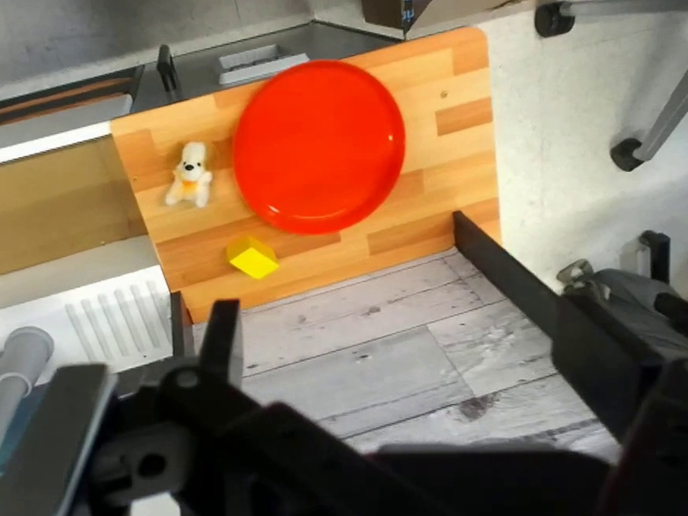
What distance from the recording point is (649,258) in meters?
1.475

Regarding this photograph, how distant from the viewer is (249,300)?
2.122 feet

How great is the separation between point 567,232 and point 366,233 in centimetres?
92.8

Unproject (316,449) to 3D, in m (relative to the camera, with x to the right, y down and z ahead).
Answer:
(-0.004, 0.028, 0.084)

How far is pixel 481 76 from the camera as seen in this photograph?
0.610 metres

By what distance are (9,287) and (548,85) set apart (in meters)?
1.083

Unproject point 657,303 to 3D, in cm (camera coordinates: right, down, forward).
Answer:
(69.9, 10.2, 134.9)

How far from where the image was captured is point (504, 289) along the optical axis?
0.585 meters

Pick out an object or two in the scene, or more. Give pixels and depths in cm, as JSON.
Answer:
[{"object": "empty orange-red plate", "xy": [317, 148], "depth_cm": 59.9}, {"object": "wooden counter", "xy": [456, 148], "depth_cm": 63.2}]

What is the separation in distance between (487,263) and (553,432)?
0.698 ft

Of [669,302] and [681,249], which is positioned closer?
[669,302]

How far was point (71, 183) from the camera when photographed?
64.6 centimetres

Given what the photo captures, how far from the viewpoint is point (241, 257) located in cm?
57.3

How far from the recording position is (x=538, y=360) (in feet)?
1.650

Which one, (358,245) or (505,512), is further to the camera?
(358,245)

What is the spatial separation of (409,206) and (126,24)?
68.6cm

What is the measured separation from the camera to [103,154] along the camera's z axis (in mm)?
639

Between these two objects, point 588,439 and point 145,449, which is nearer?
point 145,449
